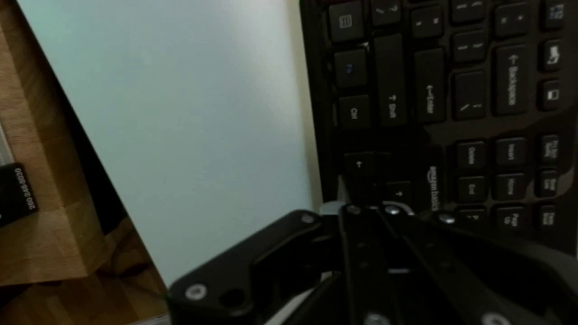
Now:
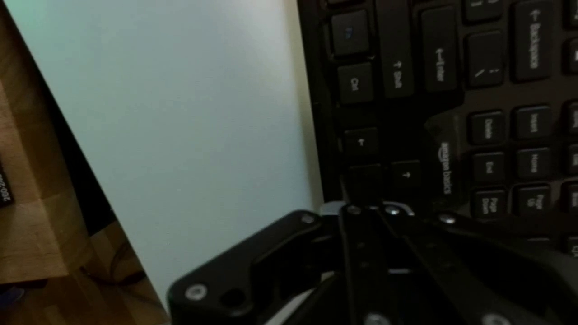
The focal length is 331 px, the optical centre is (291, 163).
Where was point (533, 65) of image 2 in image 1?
[511, 102]
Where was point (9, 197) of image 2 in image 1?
[34, 206]
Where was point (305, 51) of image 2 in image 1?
[310, 82]
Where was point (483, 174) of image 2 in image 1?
[466, 194]
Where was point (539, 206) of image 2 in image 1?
[514, 224]
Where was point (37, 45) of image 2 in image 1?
[61, 68]
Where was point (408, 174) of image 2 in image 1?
[400, 193]
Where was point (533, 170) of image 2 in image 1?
[510, 193]
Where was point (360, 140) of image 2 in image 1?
[358, 162]
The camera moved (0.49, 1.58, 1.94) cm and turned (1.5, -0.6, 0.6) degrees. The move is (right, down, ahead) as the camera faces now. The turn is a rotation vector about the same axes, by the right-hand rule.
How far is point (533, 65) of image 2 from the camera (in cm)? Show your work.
In image 1: (511, 102)
Lens distortion: small
Without the rotation = (511, 102) rotated by (-1.5, 0.6, -0.6) degrees = (514, 108)
Parallax in y = 108 - 65 = 43 px
Pixels from centre = 108 - 163 = -55 px
Depth = (focal length * move down - pixels from centre * move ahead) / parallax = (331 * 1.58 - (-55) * 1.94) / 43 = (522.98 - (-106.7)) / 43 = 629.68 / 43 = 14.6 cm
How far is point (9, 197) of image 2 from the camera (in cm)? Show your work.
In image 1: (34, 206)
Lens distortion: small
Without the rotation = (34, 206) rotated by (-1.5, 0.6, -0.6) degrees = (39, 217)
Parallax in x = 39 - 9 = 30 px
Pixels from centre = 39 - 291 = -252 px
Depth = (focal length * move right - pixels from centre * move ahead) / parallax = (331 * 0.49 - (-252) * 1.94) / 30 = (162.19 - (-488.88)) / 30 = 651.07 / 30 = 21.7 cm
